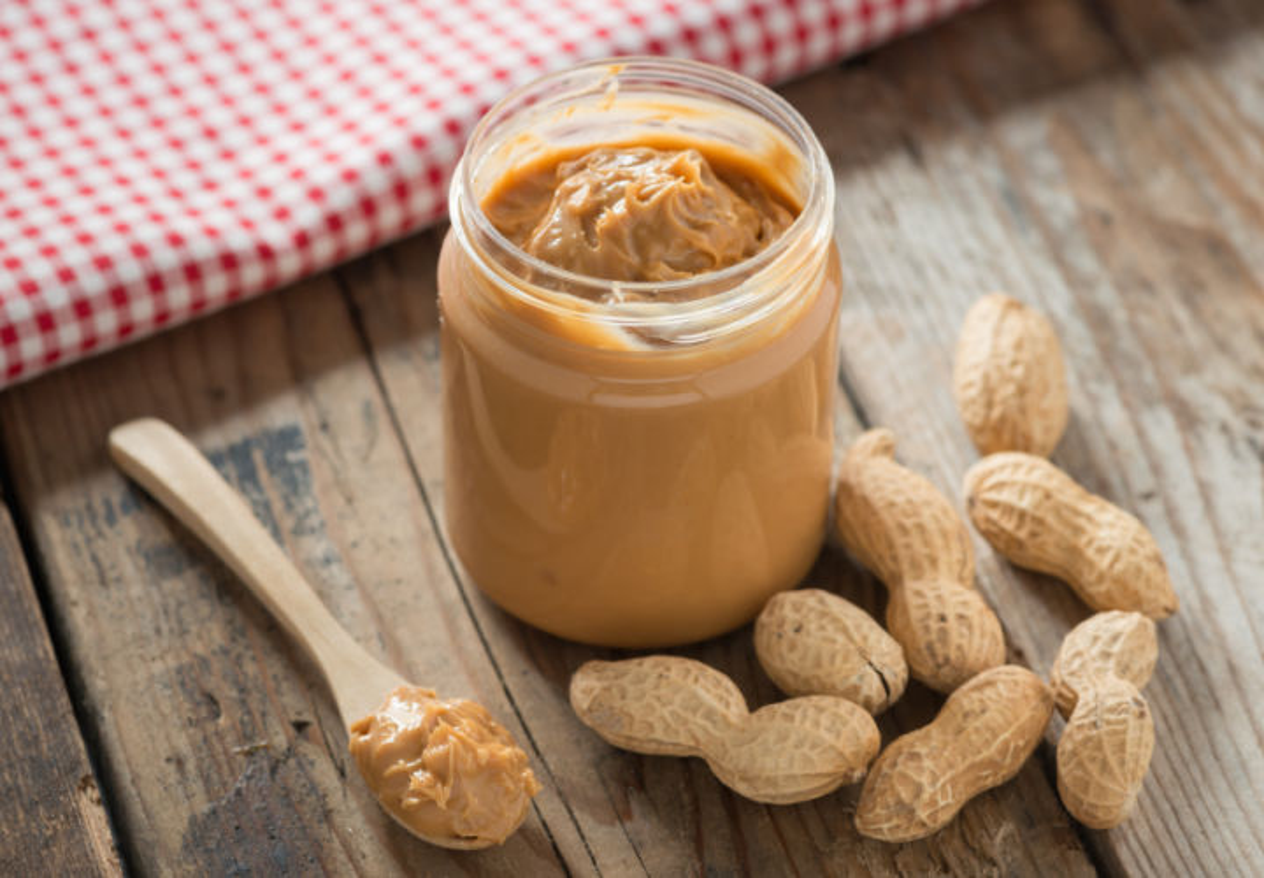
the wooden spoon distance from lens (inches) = 16.5
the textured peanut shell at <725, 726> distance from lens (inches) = 15.5
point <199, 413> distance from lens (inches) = 18.0
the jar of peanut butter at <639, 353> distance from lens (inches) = 14.8
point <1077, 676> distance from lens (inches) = 15.7
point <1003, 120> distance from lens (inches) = 20.3
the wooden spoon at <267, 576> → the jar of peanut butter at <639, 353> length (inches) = 3.3
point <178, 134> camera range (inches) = 19.4
